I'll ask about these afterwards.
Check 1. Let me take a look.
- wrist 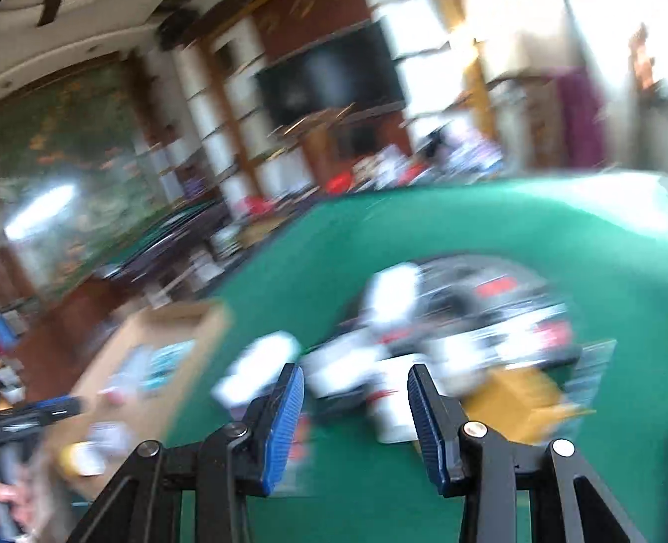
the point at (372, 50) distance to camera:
1.7m
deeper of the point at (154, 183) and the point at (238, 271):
the point at (154, 183)
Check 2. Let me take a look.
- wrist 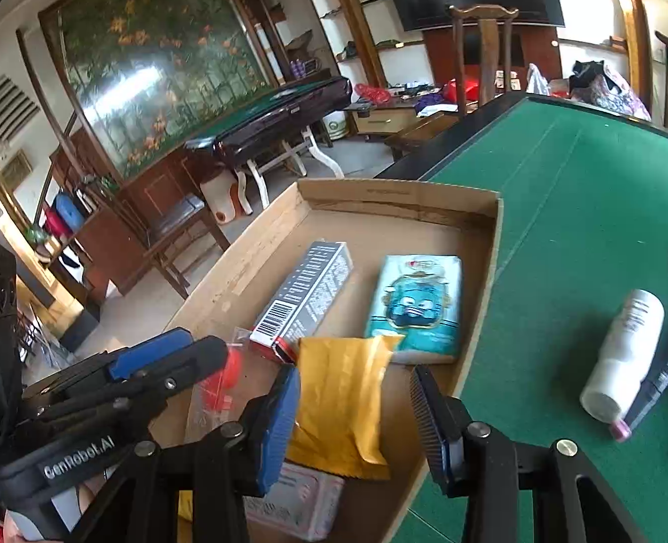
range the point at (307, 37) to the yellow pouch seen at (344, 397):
3.5m
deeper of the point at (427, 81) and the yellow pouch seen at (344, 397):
the point at (427, 81)
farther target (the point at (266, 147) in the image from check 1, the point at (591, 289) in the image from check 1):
the point at (266, 147) in the image from check 1
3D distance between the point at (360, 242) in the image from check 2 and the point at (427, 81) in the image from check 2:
2.6m
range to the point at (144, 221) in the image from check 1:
2.8m
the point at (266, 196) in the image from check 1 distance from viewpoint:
3.0m
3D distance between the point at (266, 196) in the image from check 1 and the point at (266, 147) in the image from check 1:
0.5m
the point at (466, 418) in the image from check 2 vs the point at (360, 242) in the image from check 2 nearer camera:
the point at (466, 418) in the image from check 2
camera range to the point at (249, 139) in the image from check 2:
1.4m
